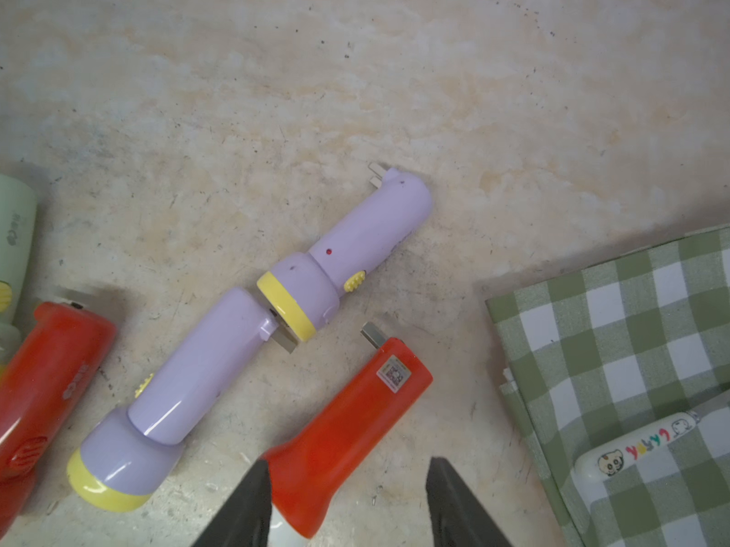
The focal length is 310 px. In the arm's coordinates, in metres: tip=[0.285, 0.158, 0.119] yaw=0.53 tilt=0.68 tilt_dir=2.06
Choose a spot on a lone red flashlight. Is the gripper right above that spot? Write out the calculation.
Lone red flashlight: pixel (347, 426)
Spot straight below the gripper: (350, 420)
Gap right in the picture ≈ -0.002 m
Gap up in the picture ≈ -0.003 m
Picture right, in the arm's axes = (cos(yaw), sin(yaw)) = (cos(0.53), sin(0.53)) = (0.863, 0.506)
Picture up, in the arm's axes = (-sin(yaw), cos(yaw)) = (-0.506, 0.863)
Move = gap right × picture right + gap up × picture up = -0.002 × (0.863, 0.506) + (-0.003) × (-0.506, 0.863) = (0.000, -0.004) m
Goal = tip + move = (0.285, 0.158) + (0.000, -0.004) = (0.285, 0.154) m
Length of the move = √(0.000² + (-0.004)²) = 0.004 m
Lined up (within 0.02 m)? 0.004 < 0.02, so yes
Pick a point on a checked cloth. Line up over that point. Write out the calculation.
Checked cloth: pixel (655, 307)
Spot straight below the gripper: (350, 420)
Gap right in the picture ≈ 0.194 m
Gap up in the picture ≈ 0.064 m
Picture right, in the arm's axes = (cos(yaw), sin(yaw)) = (cos(0.53), sin(0.53)) = (0.863, 0.506)
Picture up, in the arm's axes = (-sin(yaw), cos(yaw)) = (-0.506, 0.863)
Move = gap right × picture right + gap up × picture up = 0.194 × (0.863, 0.506) + 0.064 × (-0.506, 0.863) = (0.135, 0.153) m
Goal = tip + move = (0.285, 0.158) + (0.135, 0.153) = (0.420, 0.311) m
Length of the move = √(0.135² + 0.153²) = 0.204 m
Lined up before moving (within 0.02 m)? 0.204 ≥ 0.02, so no
